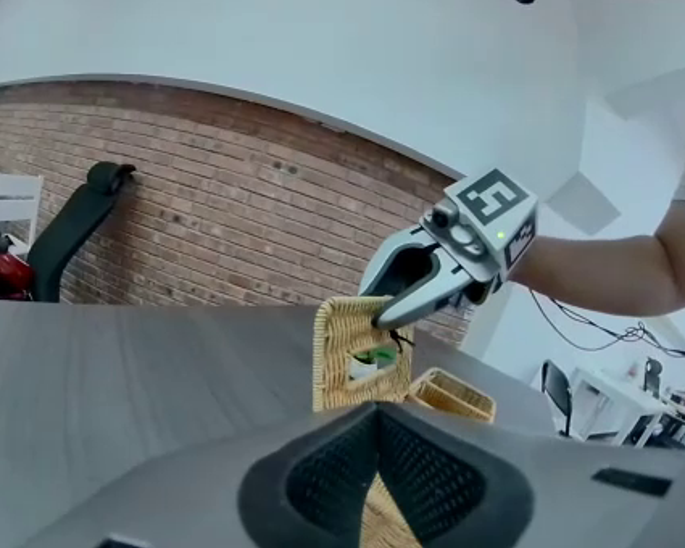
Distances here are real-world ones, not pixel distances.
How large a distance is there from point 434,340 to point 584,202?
2.992ft

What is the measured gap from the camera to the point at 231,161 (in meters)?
0.958

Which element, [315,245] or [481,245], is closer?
[481,245]

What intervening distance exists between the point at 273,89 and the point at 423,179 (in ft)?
2.335

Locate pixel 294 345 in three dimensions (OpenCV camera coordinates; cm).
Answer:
(-10.5, 15.3, 50.8)

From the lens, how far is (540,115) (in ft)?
2.621

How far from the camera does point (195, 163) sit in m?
0.953

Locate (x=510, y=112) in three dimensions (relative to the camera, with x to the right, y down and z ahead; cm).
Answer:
(71.3, -72.5, 80.4)

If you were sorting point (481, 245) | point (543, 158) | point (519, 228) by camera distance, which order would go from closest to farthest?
point (519, 228) → point (481, 245) → point (543, 158)

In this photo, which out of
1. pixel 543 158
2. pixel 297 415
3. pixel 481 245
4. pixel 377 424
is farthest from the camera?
pixel 543 158

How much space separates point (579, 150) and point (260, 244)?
4.563 ft

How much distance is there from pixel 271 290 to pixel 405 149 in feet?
2.665

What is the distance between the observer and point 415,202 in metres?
1.010

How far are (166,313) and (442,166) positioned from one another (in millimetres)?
1011

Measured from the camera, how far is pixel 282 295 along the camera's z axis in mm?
1065

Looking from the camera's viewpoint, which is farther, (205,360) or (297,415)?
(205,360)

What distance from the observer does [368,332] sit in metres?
0.206

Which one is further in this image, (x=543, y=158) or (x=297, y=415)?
(x=543, y=158)

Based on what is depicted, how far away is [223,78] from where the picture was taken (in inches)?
30.48

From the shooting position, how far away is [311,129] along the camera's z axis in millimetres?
944

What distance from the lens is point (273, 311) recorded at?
0.638 meters

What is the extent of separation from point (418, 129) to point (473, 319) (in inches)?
36.16

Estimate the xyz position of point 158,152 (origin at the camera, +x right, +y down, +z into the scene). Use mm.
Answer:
(-858, -560, 934)
